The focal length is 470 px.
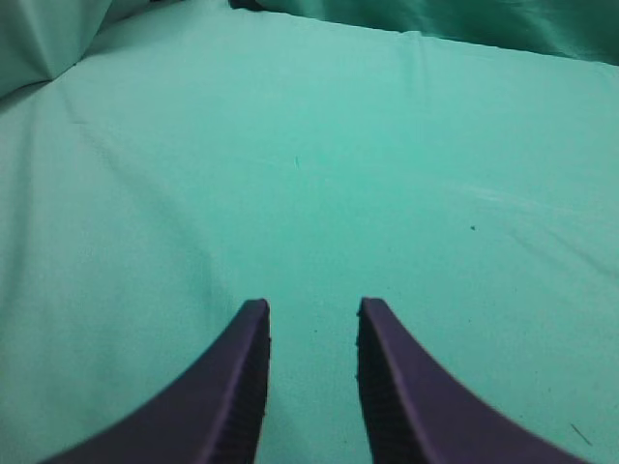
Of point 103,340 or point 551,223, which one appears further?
point 551,223

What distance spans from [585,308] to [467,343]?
8.8 centimetres

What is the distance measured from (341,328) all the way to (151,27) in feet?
1.46

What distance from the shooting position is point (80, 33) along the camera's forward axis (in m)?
0.48

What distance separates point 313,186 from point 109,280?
6.34 inches

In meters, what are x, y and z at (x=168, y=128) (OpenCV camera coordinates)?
(-0.123, -0.077, 0.418)

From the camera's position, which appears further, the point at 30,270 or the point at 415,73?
the point at 415,73

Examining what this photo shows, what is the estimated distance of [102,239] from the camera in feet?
1.04

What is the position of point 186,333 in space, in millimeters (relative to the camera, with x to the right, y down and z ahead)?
(-69, 65, 266)

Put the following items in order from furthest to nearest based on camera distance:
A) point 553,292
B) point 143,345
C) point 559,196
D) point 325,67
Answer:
1. point 325,67
2. point 559,196
3. point 553,292
4. point 143,345

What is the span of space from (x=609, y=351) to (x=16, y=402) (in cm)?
31.6

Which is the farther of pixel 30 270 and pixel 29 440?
pixel 30 270

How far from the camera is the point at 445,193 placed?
0.38m

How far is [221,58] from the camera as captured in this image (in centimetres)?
52.0

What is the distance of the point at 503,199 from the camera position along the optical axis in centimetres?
37.8

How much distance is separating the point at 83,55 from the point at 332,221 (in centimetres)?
34.0

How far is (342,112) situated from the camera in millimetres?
457

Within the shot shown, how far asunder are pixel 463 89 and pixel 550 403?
13.95 inches

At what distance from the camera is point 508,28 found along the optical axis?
2.068 ft

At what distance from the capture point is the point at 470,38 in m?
0.65

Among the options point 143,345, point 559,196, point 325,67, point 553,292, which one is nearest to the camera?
point 143,345

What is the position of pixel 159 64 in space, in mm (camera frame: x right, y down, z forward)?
(-157, -159, 500)

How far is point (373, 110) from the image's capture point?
46.5cm
